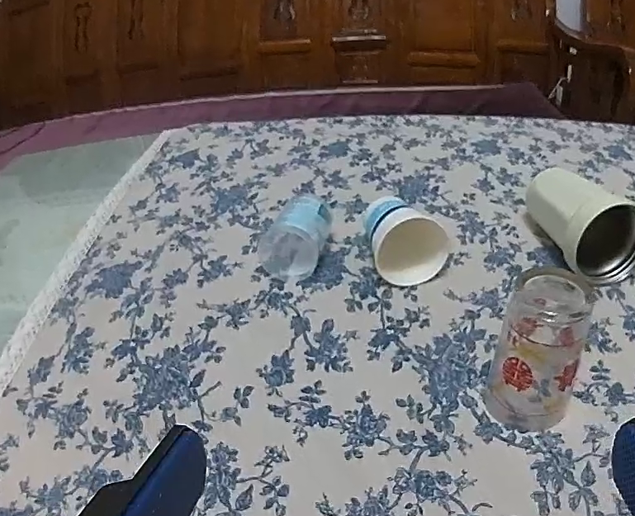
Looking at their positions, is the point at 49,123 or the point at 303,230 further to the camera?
the point at 49,123

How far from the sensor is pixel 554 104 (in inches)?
49.85

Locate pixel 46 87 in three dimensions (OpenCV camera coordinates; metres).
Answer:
(-0.995, -0.605, 1.569)

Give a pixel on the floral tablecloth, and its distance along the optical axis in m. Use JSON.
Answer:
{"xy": [329, 425], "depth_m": 0.350}

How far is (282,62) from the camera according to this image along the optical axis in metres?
1.47

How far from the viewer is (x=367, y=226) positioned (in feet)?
1.66

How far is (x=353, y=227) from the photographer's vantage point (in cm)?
57.5

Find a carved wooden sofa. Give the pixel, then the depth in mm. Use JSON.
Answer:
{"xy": [329, 11], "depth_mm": 1411}

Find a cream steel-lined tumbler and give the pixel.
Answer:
[589,226]

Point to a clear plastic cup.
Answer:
[294, 234]

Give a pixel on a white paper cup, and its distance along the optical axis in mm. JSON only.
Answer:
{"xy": [408, 240], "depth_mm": 464}

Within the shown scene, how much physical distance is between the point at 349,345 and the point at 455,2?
1.31 m

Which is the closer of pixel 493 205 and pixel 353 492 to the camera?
pixel 353 492

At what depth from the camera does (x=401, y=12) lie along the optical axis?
138.6cm

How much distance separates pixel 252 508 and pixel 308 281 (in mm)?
245

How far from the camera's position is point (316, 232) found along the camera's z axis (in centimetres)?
49.0

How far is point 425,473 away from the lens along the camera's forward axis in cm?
30.7

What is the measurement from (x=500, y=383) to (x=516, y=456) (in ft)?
0.18

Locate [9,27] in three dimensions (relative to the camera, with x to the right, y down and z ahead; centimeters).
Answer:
(-118.6, -84.7, 149.8)

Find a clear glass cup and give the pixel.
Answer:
(538, 354)

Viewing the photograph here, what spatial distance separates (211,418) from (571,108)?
1.22 metres

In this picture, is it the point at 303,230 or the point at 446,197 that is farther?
the point at 446,197

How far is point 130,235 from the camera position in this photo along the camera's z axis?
60.5cm
